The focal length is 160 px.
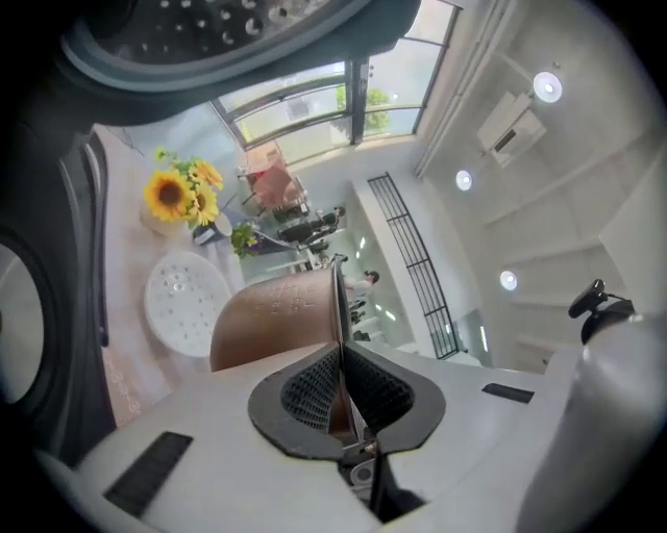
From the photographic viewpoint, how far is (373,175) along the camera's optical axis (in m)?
4.593

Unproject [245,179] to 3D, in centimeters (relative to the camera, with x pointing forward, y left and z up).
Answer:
(234.1, 164.8, 152.7)

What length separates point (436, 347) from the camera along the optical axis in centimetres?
424.5

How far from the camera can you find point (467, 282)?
4220 mm

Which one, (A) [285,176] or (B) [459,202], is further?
(B) [459,202]

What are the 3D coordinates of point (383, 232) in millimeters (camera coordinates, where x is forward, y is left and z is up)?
(4429, -1262, 971)

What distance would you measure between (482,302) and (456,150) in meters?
4.911

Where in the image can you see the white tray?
(186,305)

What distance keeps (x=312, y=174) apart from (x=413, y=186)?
3261 millimetres

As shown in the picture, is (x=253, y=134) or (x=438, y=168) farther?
(x=438, y=168)

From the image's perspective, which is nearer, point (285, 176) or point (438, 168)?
point (285, 176)

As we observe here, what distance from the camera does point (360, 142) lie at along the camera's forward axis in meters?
3.450

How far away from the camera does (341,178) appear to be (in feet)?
14.117

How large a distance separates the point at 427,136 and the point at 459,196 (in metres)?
2.198

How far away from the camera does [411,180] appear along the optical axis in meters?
4.650

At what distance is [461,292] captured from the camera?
13.827 feet

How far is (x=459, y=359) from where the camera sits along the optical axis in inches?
156.12

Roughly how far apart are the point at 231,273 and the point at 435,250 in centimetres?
507.8
